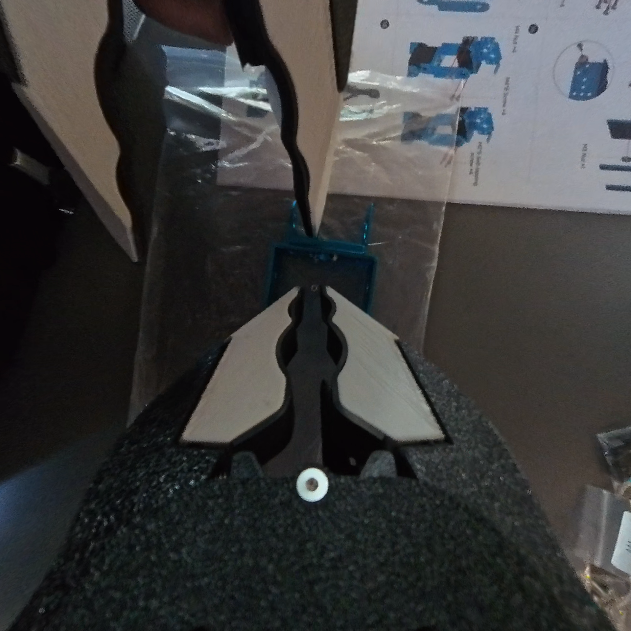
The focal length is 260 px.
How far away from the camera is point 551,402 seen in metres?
0.16

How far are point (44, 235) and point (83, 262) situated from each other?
26 mm

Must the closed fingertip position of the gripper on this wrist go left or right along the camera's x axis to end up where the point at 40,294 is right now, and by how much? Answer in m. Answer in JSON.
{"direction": "left", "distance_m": 0.178}

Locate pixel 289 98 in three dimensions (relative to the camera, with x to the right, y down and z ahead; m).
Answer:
(-0.010, -0.084, 0.102)

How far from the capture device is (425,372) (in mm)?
82

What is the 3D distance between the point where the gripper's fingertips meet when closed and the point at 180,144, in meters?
0.12

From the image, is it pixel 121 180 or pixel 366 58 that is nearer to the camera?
pixel 121 180

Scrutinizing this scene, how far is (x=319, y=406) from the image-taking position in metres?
0.17

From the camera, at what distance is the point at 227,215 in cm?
16.6

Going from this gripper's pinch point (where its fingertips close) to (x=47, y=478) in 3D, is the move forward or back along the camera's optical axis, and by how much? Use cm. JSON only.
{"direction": "forward", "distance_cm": 2.2}

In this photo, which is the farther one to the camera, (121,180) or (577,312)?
(577,312)

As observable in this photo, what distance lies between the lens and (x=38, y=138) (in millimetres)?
144

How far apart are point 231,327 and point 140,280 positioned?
67 mm

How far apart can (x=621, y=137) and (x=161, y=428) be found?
267 millimetres

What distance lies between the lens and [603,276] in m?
0.16

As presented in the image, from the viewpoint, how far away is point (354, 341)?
9.5cm

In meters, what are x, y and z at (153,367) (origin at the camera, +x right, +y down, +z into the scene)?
(-0.104, 0.034, 0.170)

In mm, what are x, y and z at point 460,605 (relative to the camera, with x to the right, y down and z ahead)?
(21, 42, 38)

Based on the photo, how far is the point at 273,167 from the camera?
164 millimetres

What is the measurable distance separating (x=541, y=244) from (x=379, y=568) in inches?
7.45

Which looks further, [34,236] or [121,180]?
[34,236]

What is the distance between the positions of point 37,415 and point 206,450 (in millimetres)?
196

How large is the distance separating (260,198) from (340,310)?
9.9 centimetres

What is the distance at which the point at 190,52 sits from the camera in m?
0.16

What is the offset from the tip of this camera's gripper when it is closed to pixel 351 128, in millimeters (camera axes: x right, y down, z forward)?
(23, -98, 9)
